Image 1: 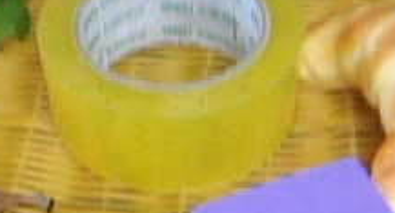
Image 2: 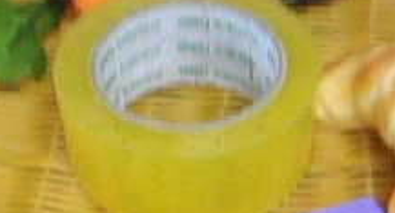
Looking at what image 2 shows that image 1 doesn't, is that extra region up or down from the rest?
up
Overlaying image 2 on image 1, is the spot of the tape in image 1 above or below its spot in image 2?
above
